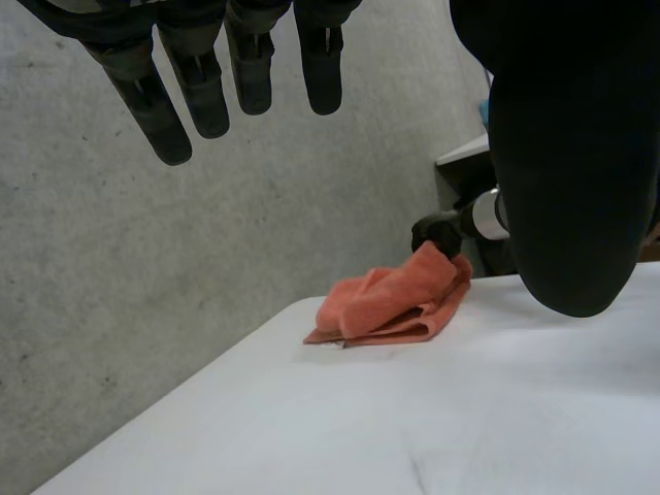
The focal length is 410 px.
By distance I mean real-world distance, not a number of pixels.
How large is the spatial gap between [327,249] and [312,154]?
0.848 ft

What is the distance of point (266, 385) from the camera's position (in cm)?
59.0

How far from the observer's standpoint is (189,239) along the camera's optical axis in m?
0.774

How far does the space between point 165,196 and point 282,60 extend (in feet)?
1.724

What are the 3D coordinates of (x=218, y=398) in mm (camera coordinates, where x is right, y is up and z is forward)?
(-169, -222, 605)

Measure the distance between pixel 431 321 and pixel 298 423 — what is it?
0.212m

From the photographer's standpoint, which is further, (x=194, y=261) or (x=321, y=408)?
(x=194, y=261)

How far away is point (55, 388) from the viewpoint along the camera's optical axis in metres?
0.577

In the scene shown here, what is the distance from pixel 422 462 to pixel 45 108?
70.9cm

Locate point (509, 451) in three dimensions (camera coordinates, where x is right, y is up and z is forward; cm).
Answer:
(14.6, -16.3, 32.7)

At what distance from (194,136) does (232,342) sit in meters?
0.423

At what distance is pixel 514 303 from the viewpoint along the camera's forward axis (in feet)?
1.846

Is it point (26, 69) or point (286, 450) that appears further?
point (26, 69)

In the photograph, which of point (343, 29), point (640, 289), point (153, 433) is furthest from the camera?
point (343, 29)

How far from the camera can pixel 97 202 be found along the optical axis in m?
0.656

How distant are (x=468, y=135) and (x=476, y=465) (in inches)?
77.41

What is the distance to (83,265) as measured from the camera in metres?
0.627

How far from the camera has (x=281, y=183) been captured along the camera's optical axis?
98.5 cm

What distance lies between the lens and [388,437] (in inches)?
15.40

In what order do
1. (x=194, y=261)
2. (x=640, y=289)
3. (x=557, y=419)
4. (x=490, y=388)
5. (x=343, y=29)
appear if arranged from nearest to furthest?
(x=557, y=419) < (x=490, y=388) < (x=640, y=289) < (x=194, y=261) < (x=343, y=29)

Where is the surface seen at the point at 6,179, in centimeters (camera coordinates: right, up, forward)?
(-45.9, 10.1, 56.8)

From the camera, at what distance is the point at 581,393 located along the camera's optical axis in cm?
36.0

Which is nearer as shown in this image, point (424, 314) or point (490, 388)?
point (490, 388)
